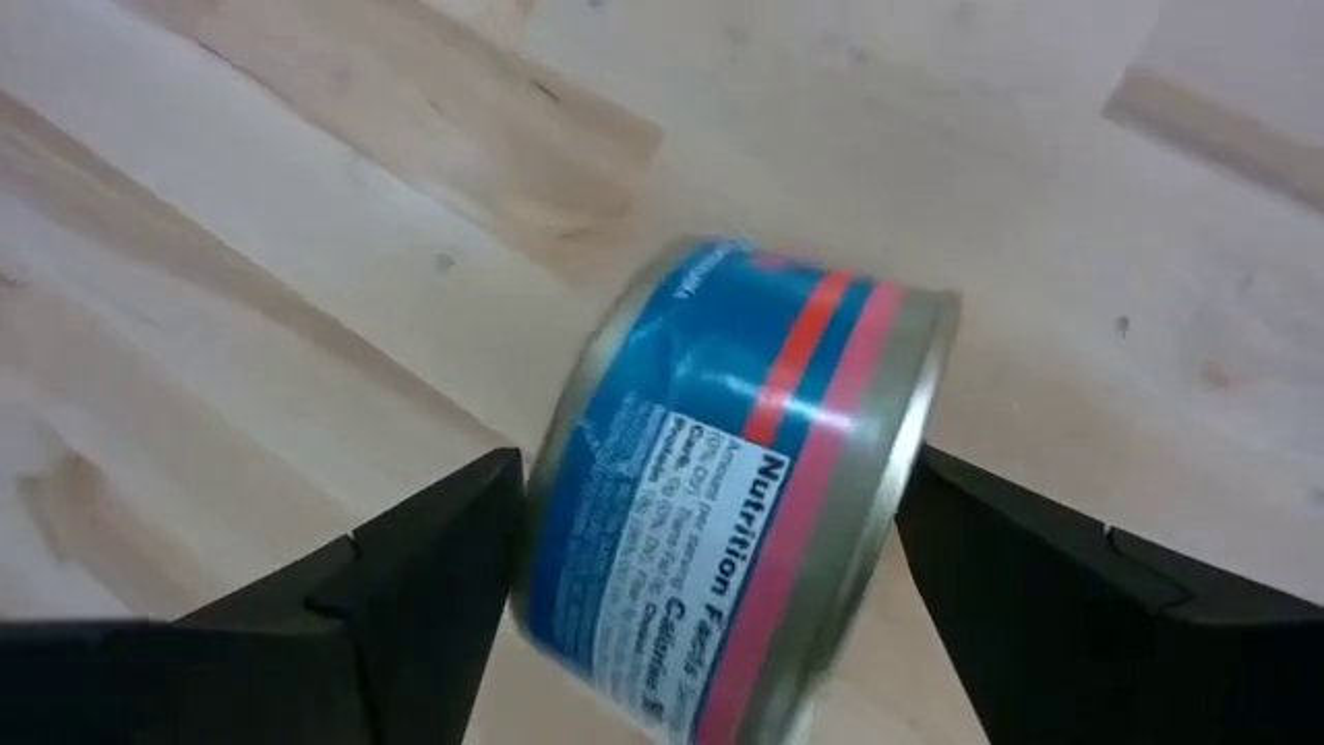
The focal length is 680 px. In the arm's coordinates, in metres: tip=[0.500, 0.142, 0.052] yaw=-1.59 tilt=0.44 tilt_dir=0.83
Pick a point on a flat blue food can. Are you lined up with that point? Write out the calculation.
Flat blue food can: at (723, 516)
Going straight down, the gripper lands at: (722, 481)
Gap right in the image ~ 0.008 m
Gap up in the image ~ 0.003 m
Image right, in the arm's axes = (cos(yaw), sin(yaw)) = (cos(-1.59), sin(-1.59)) = (-0.019, -1.000)
Image up, in the arm's axes = (-sin(yaw), cos(yaw)) = (1.000, -0.019)
Move = gap right * image right + gap up * image up = 0.008 * (-0.019, -1.000) + 0.003 * (1.000, -0.019) = (0.003, -0.008) m
New position = tip + move = (0.500, 0.142) + (0.003, -0.008) = (0.503, 0.134) m
Length of the move = sqrt(0.003**2 + (-0.008)**2) = 0.009 m
Lined up (within 0.02 m)? 0.009 < 0.02, so yes
